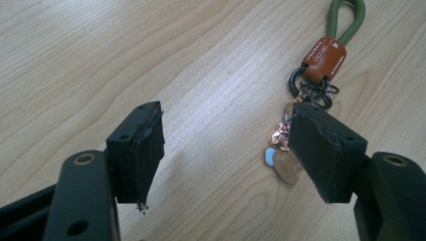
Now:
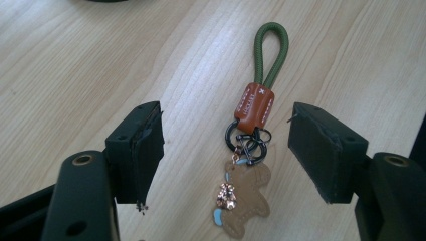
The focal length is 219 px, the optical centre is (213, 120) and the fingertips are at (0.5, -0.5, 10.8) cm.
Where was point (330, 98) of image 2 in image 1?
[403, 74]
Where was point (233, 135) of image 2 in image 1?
[298, 81]
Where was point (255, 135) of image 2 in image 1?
[322, 85]
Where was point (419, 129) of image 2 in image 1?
out of view
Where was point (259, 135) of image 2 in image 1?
[326, 86]
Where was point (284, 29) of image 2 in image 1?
[362, 2]
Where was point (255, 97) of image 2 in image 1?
[327, 48]
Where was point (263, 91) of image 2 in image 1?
[337, 46]
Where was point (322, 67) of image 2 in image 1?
[395, 45]
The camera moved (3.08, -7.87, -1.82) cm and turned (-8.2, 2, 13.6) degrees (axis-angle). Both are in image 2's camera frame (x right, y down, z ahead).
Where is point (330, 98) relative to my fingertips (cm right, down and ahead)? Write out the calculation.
Same point in image 1: (403, 74)
Lens distortion: small
With the camera's turn undone = (403, 74) rotated by (8.2, -2, -13.6) degrees = (380, -2)
Disparity in y = -2 - 98 = -100 px
Pixels from centre = -2 - 120 = -122 px
Depth = (focal length * move down - pixels from centre * move ahead) / disparity = (219 * (-7.87) - (-122) * (-1.82)) / (-100) = (-1723.53 - 222.04) / (-100) = -1945.57 / (-100) = 19.5 cm
Right of the camera = (x - centre x) * depth / focal length = (330 - 213) * 19.5 / 219 = 10.4 cm
Down from the camera = (y - centre y) * depth / focal length = (98 - 120) * 19.5 / 219 = -2.0 cm
Offset = (right, down, depth) - fingertips = (10.4, -2.0, 19.5) - (0.5, -0.5, 10.8) = (9.9, -1.5, 8.7) cm
Between the fingers? no
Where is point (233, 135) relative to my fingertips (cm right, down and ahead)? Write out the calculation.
Same point in image 1: (298, 81)
Lens distortion: small
With the camera's turn undone = (298, 81) rotated by (8.2, -2, -13.6) degrees = (277, 30)
Disparity in y = 30 - 135 = -105 px
Pixels from centre = 30 - 120 = -90 px
Depth = (focal length * move down - pixels from centre * move ahead) / disparity = (219 * (-7.87) - (-90) * (-1.82)) / (-105) = (-1723.53 - 163.8) / (-105) = -1887.33 / (-105) = 18.0 cm
Right of the camera = (x - centre x) * depth / focal length = (233 - 213) * 18.0 / 219 = 1.6 cm
Down from the camera = (y - centre y) * depth / focal length = (135 - 120) * 18.0 / 219 = 1.2 cm
Offset = (right, down, depth) - fingertips = (1.6, 1.2, 18.0) - (0.5, -0.5, 10.8) = (1.1, 1.7, 7.2) cm
Between the fingers? no
